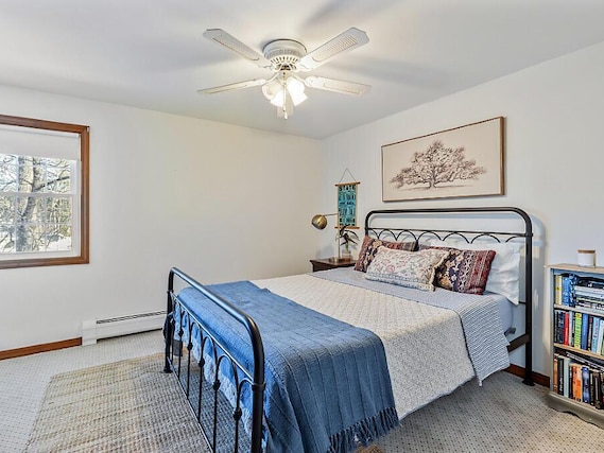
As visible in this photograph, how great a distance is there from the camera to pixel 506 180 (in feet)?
8.53

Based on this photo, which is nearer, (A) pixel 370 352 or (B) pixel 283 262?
(A) pixel 370 352

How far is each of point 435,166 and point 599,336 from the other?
1.80 metres

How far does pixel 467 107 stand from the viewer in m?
2.85

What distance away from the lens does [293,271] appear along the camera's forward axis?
445 centimetres

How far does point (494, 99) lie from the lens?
2.66m

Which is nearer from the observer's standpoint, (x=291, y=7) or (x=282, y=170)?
(x=291, y=7)

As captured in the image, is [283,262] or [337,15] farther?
[283,262]

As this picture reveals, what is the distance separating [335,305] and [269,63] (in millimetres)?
1693

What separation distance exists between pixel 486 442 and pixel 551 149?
206 centimetres

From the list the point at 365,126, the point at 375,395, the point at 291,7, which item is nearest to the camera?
the point at 375,395

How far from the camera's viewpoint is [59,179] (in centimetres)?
311

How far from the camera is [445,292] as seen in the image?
2354mm

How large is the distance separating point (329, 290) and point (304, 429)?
138 centimetres

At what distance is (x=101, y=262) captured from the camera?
3.23 metres

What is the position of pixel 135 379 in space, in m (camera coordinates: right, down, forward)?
(-1.28, 1.17, 2.43)

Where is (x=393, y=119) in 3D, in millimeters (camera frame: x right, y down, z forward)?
(1028, -1206, 3544)

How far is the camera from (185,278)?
6.80 feet

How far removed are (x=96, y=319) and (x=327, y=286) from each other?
2.38m

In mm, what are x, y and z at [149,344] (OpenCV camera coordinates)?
(-1505, 1161, 3124)

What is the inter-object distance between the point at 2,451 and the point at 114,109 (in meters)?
2.87

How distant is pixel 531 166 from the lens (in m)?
2.45

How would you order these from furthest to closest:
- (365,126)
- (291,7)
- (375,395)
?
(365,126), (291,7), (375,395)
